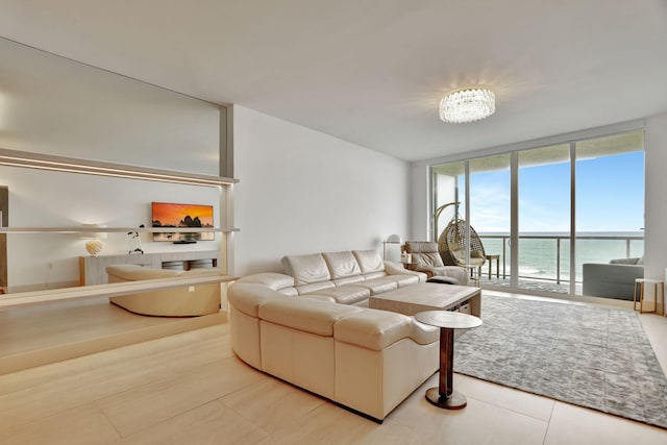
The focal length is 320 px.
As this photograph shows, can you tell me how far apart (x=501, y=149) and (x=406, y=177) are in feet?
6.56

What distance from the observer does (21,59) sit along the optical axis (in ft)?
8.97

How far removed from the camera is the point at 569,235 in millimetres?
5324

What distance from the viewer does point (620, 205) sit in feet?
16.2

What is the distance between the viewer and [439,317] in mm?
2180

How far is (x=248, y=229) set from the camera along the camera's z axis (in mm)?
4066

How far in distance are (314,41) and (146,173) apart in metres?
2.08

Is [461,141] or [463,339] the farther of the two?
[461,141]

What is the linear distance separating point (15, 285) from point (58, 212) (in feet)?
3.00

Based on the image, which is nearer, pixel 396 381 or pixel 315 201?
pixel 396 381

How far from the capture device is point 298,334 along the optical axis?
2.21m

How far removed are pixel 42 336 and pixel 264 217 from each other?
102 inches

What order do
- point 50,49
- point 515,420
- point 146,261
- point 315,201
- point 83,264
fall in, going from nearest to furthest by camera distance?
point 515,420 < point 50,49 < point 83,264 < point 146,261 < point 315,201

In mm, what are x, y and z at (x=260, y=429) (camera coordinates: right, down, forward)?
(-422, 1191, 1815)

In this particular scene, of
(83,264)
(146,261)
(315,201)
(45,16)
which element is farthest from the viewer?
(315,201)

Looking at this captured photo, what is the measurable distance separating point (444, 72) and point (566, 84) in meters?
1.45

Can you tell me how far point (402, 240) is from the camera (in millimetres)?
7062

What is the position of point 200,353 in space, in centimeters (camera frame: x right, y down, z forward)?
(-124, 123, 295)

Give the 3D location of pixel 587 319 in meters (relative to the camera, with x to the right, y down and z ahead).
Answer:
(3.19, 1.22, 3.98)

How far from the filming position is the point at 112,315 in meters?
3.98

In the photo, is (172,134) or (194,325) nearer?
(194,325)

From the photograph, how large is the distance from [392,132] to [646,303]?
14.1 ft

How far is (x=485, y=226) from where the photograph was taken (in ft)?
20.8
